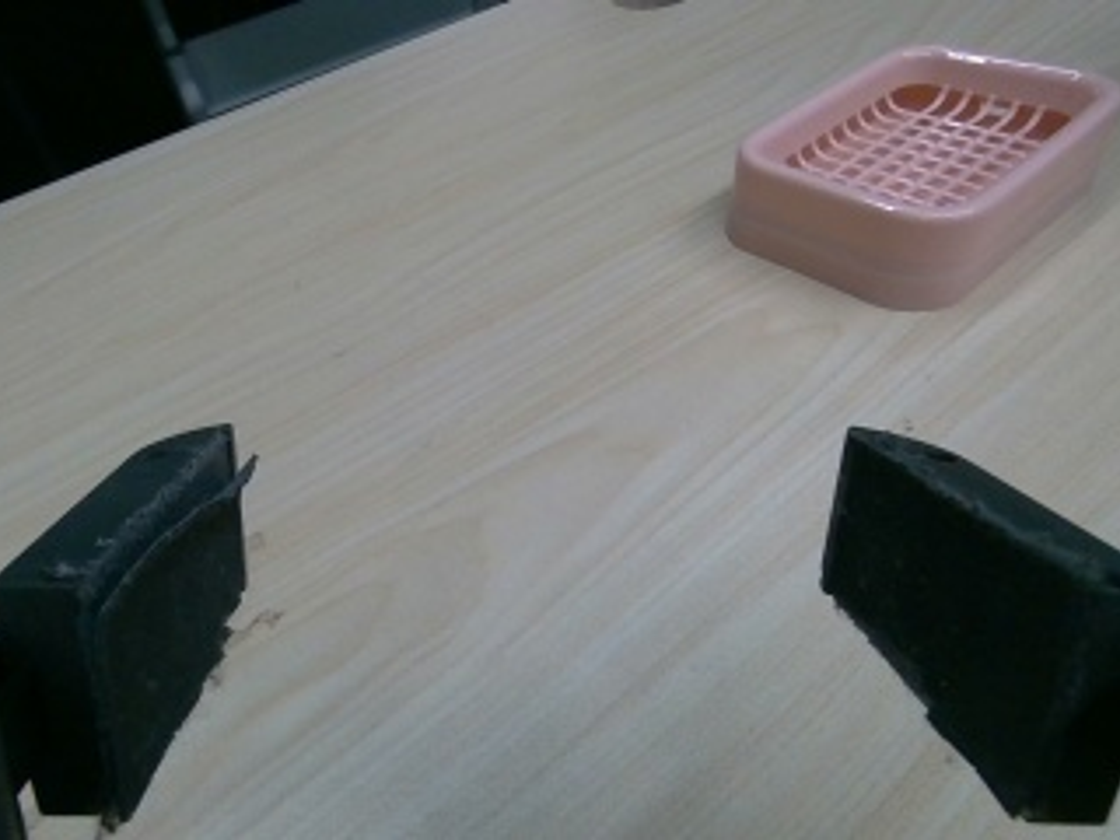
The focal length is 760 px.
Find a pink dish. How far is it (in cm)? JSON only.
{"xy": [925, 166], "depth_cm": 28.0}
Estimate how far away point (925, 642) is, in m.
0.08
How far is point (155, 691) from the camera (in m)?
0.07
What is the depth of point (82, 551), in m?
0.07
